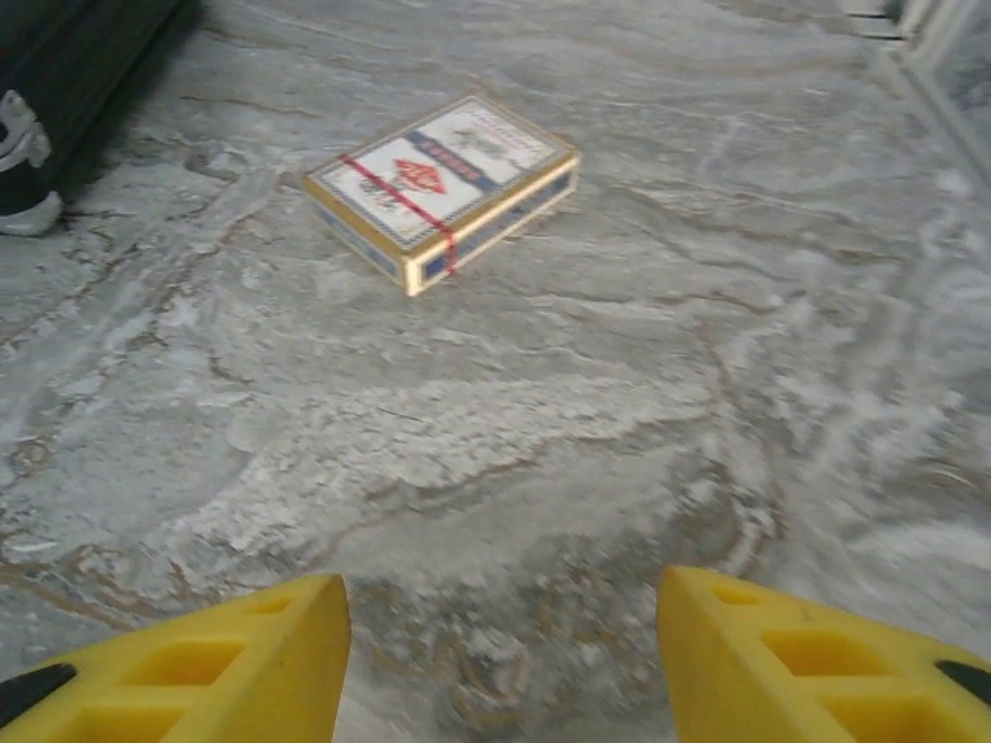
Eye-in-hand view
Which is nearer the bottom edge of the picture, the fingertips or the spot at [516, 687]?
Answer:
The spot at [516, 687].
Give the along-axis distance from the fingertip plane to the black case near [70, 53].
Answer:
6.7 inches.
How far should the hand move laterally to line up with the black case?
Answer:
Left 5.9 inches.
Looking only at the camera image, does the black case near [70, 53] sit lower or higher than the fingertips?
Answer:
Higher.
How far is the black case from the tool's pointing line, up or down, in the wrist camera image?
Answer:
Up 3.3 inches.
